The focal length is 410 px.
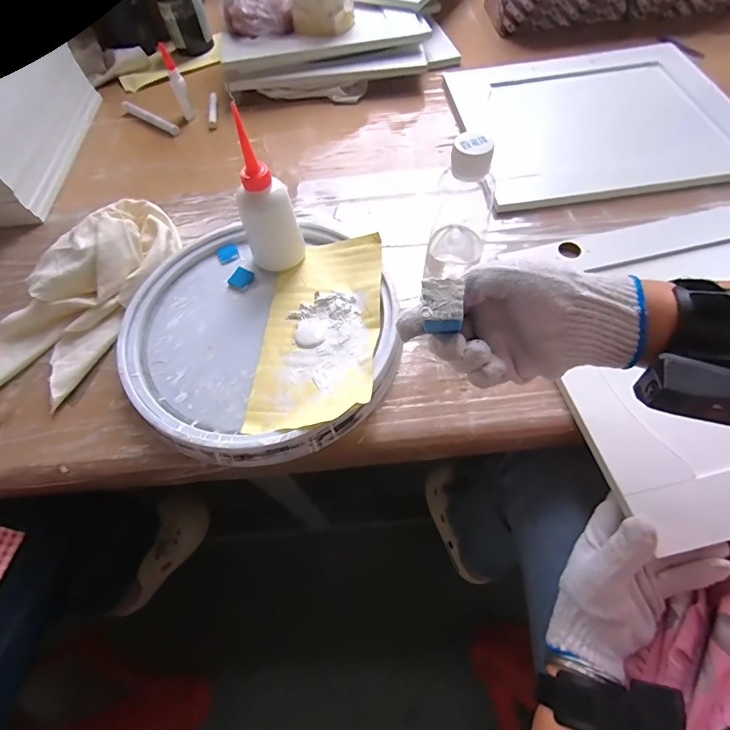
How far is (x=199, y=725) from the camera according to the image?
898mm

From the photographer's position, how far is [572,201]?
544 mm

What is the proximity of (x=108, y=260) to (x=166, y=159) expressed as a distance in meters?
0.279

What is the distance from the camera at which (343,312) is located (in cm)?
44.9

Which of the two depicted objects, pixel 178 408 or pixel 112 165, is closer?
pixel 178 408

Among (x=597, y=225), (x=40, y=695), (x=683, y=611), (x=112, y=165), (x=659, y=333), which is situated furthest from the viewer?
(x=40, y=695)

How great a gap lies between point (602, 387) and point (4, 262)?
2.437ft

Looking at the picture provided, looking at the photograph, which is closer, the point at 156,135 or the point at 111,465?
the point at 111,465

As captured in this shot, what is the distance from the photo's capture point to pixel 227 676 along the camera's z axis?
38.43 inches

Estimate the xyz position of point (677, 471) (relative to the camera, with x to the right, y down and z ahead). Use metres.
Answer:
(0.270, 0.092, 0.358)

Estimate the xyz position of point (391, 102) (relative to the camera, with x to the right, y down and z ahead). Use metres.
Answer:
(0.046, -0.445, 0.701)

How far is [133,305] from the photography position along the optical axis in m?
0.463

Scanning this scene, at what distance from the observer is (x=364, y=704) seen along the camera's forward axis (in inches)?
37.17

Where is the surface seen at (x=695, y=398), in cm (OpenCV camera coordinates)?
(19.4, 2.0, 24.3)

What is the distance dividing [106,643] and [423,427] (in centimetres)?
92.2

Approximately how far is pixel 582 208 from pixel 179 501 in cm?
83.7

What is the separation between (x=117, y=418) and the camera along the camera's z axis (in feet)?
1.398

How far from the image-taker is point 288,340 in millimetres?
437

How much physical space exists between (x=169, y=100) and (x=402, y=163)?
46.7 cm

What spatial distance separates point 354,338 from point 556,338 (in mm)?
211

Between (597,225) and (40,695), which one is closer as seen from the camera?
(597,225)

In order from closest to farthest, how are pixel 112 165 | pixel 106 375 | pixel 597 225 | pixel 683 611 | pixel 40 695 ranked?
pixel 683 611, pixel 106 375, pixel 597 225, pixel 112 165, pixel 40 695

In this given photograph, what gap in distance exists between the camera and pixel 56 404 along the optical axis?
426 millimetres
